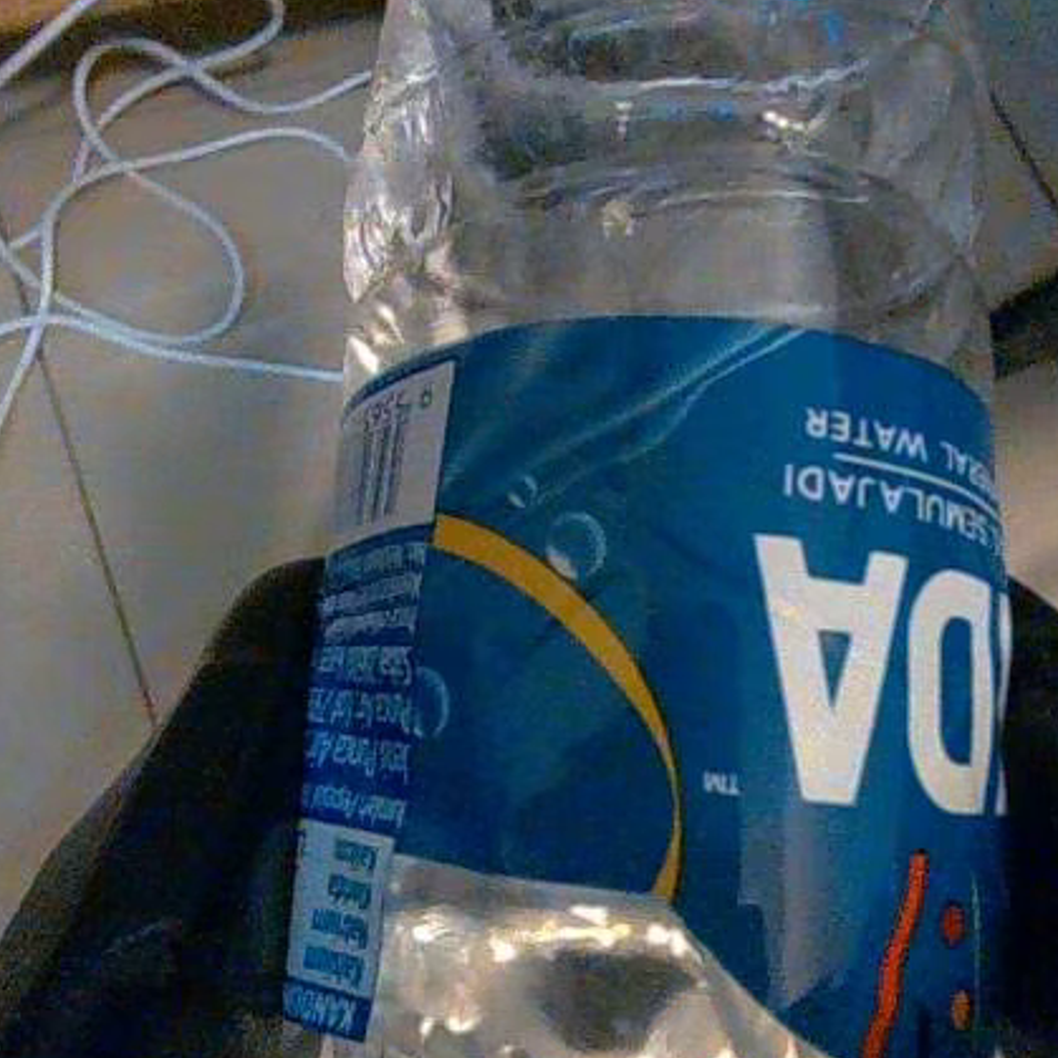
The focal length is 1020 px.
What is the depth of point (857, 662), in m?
0.061
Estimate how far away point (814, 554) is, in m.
0.061
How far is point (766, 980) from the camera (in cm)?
5.7
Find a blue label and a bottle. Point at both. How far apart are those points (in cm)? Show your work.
Blue label: pixel (672, 569), depth ≈ 6.0 cm
Bottle: pixel (650, 854), depth ≈ 5.8 cm
Difference in the image plane ≈ 1.6 cm
Depth difference = 6.0 - 5.8 = 0.2 cm
Total distance = sqrt(difference in the image plane^2 + depth difference^2) = sqrt(1.6^2 + 0.2^2) = 1.6 cm
